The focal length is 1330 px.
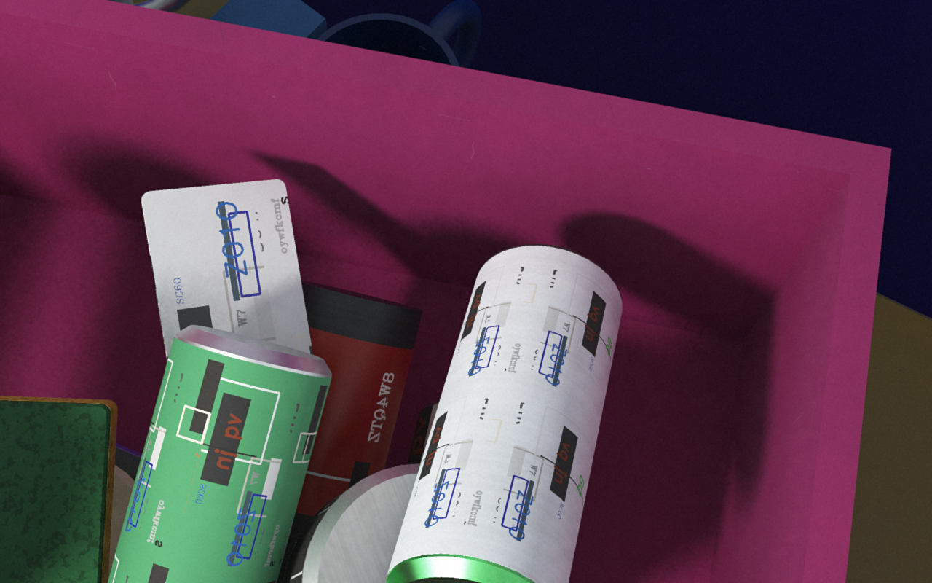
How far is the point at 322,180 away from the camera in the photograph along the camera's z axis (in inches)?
20.28

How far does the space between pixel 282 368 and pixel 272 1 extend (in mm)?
254

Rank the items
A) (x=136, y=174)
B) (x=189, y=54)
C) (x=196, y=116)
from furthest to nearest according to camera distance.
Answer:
(x=136, y=174) → (x=196, y=116) → (x=189, y=54)

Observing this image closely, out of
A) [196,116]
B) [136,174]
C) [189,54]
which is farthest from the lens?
[136,174]

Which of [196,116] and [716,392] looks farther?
[716,392]

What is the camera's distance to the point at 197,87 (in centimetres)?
46.4

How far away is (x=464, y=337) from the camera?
44.5 cm

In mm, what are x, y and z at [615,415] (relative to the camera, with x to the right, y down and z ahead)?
(64, 53, 569)

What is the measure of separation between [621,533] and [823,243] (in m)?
0.166

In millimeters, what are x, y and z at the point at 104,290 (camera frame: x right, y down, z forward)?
(-159, 0, 587)

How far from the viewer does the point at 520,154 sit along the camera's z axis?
0.460m

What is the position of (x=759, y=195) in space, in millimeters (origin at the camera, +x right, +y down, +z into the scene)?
(100, -33, 452)

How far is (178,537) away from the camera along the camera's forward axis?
1.351ft

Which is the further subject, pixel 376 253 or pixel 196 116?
pixel 376 253

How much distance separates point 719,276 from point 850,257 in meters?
0.108

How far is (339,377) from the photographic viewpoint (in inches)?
19.12

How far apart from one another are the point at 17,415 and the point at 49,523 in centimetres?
3.9

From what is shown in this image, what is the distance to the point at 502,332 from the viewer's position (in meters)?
0.432

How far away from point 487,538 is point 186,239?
0.530 ft

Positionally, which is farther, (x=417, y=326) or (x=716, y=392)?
(x=716, y=392)

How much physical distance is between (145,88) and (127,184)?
0.311 ft

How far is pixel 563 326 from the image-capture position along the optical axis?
1.424 feet

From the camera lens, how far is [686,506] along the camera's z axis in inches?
21.86
